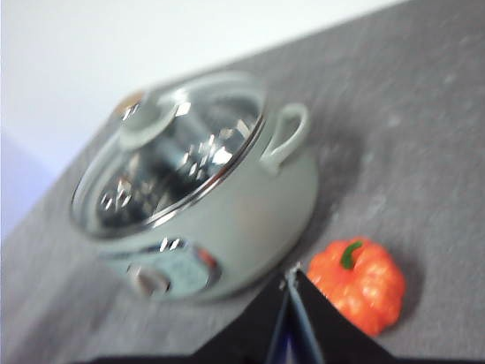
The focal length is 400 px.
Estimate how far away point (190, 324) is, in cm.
42.4
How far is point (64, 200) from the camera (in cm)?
79.7
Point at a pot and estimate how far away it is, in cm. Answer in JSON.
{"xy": [195, 197], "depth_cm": 32.5}
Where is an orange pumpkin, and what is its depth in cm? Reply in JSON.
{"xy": [354, 272], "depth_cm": 31.2}
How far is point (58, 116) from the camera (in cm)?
126.2
